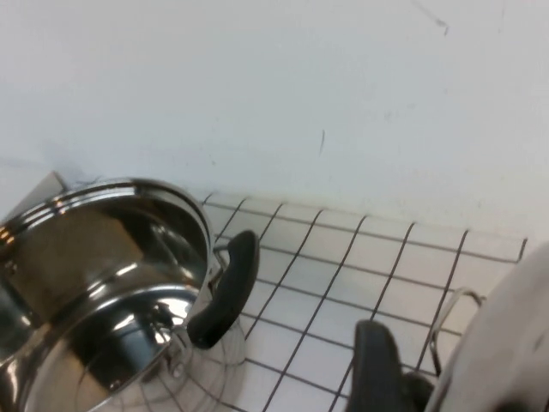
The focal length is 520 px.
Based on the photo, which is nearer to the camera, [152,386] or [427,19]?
[152,386]

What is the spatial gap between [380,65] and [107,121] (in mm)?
362

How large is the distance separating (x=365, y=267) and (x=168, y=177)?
0.297 m

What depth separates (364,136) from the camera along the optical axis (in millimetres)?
468

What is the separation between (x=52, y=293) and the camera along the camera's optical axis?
0.478 m

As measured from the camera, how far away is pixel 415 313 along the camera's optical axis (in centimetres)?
43.8

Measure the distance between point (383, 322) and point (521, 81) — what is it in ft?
0.697

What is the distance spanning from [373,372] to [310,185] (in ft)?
1.521

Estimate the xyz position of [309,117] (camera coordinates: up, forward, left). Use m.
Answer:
(0.093, 0.482, -0.034)

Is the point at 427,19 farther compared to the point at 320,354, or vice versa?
the point at 320,354

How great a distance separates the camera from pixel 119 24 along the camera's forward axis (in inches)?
20.04

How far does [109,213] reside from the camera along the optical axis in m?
0.472

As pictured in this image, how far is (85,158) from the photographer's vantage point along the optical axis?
720 mm

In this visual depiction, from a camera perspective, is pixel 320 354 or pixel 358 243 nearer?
pixel 320 354

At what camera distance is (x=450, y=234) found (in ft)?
1.601

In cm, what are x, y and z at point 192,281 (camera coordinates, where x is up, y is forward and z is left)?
(-6.0, 49.1, 7.6)

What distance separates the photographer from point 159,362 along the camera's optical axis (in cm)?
31.4
